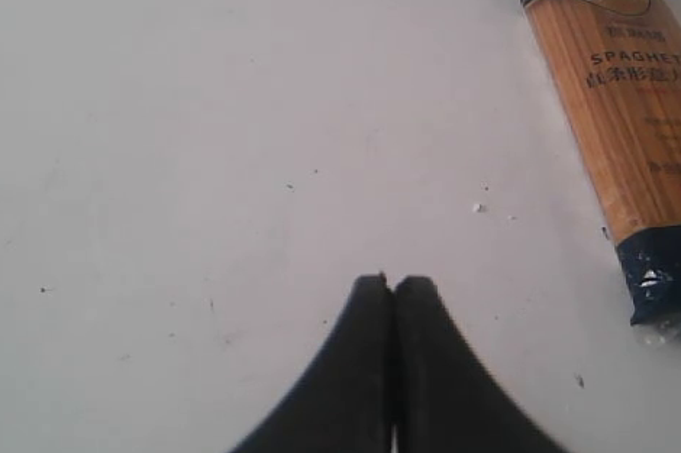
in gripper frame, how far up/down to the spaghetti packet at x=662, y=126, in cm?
4.9 down
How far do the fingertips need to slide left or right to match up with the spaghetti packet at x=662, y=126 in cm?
13.8 right
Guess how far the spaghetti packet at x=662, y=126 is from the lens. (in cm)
35.8
